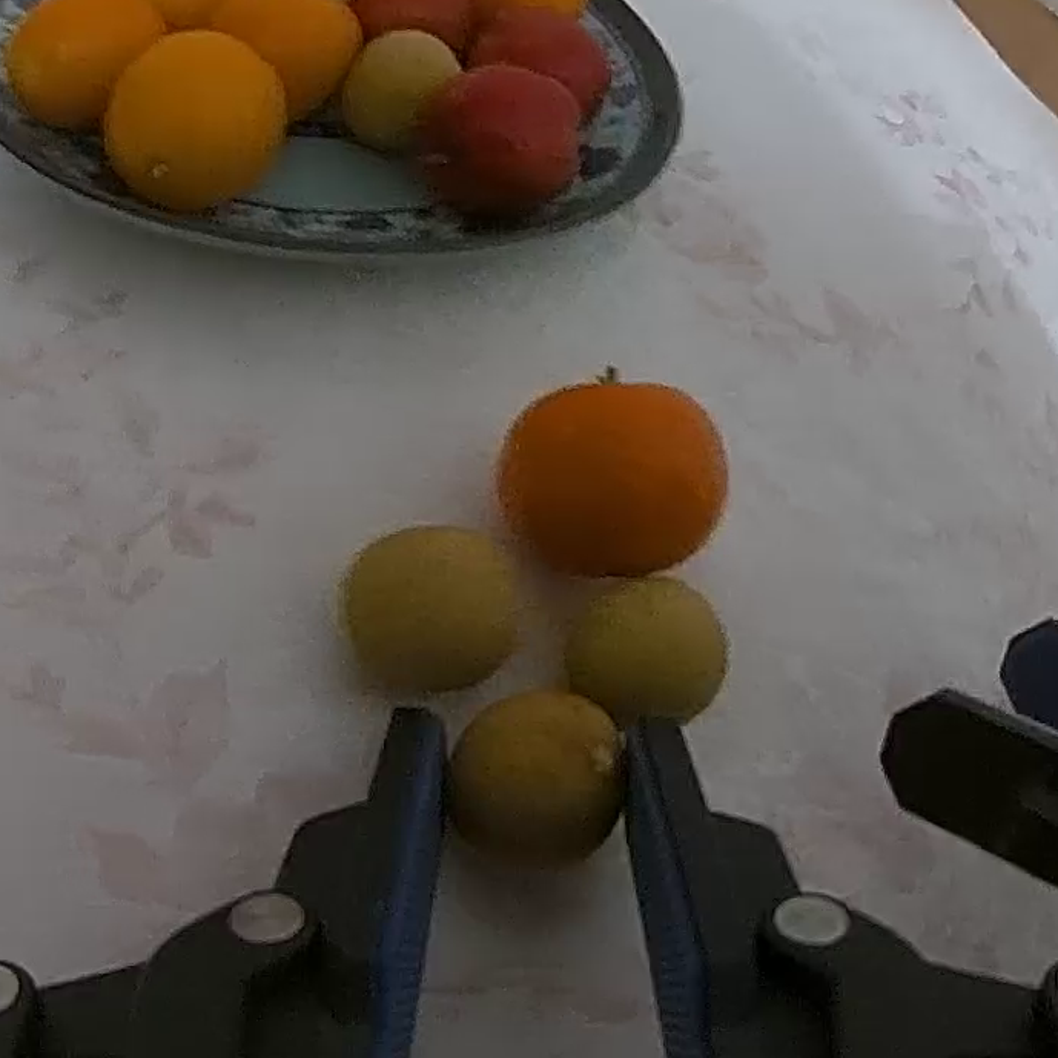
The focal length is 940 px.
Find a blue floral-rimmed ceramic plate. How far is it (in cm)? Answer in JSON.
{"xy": [337, 200], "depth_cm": 18.1}
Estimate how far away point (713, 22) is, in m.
0.291
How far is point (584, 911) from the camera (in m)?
0.124
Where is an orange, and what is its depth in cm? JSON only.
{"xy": [192, 125], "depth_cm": 14.6}
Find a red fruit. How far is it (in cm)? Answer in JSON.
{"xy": [499, 131], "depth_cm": 16.5}
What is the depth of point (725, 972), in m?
0.072
